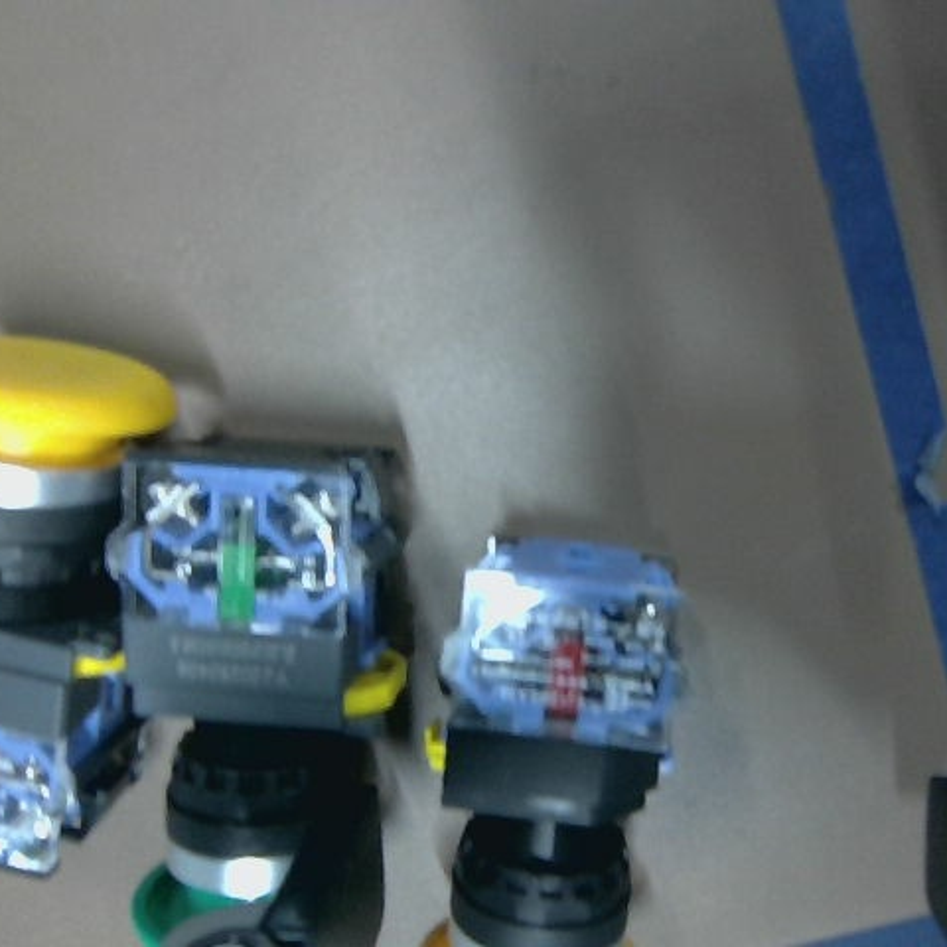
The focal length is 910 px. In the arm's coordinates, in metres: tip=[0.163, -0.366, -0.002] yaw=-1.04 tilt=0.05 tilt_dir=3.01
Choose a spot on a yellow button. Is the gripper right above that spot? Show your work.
Yellow button: at (20, 399)
Going straight down, the gripper lands at: (646, 805)
Error right in the image ~ -0.086 m
Error up in the image ~ 0.074 m
Image right, in the arm's axes = (cos(yaw), sin(yaw)) = (cos(-1.04), sin(-1.04)) = (0.506, -0.862)
Image up, in the arm's axes = (-sin(yaw), cos(yaw)) = (0.862, 0.506)
Move = error right * image right + error up * image up = -0.086 * (0.506, -0.862) + 0.074 * (0.862, 0.506) = (0.020, 0.112) m
New position = tip + move = (0.163, -0.366) + (0.020, 0.112) = (0.183, -0.254) m
Length of the move = sqrt(0.020**2 + 0.112**2) = 0.114 m
Lined up (within 0.02 m)? 0.114 >= 0.02, so no
